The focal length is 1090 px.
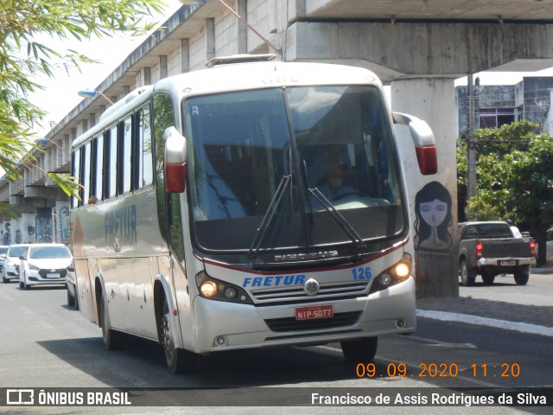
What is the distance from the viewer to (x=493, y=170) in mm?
54594

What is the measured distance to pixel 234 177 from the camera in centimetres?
1023

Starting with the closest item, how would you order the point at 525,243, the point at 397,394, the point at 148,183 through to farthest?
the point at 397,394 < the point at 148,183 < the point at 525,243

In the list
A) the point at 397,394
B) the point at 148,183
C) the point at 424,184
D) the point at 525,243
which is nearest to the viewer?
the point at 397,394

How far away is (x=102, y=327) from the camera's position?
1565cm

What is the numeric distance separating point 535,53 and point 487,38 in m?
1.16

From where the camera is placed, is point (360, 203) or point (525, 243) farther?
point (525, 243)

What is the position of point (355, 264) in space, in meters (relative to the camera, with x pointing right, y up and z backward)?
(0.73, -0.52, -10.12)

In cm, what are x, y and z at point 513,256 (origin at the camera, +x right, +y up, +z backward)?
(677, -139, -3116)

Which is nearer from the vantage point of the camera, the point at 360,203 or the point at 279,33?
the point at 360,203

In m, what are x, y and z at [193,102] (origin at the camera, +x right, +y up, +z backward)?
(-0.80, 1.01, -10.52)

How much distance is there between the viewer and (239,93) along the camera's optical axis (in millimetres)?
10586

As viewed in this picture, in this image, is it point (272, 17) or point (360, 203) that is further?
point (272, 17)

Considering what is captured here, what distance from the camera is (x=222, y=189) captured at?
10.2 metres

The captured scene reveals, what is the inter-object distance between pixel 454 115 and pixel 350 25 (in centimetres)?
281

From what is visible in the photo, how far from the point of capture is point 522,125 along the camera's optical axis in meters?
64.0

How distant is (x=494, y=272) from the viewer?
31.7 meters

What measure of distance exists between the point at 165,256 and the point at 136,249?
5.20 feet

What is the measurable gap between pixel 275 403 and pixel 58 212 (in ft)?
238

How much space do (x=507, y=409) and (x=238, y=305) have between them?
277cm

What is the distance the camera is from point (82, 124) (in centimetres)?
5197

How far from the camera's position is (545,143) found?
143 feet

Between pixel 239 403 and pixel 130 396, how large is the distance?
137cm
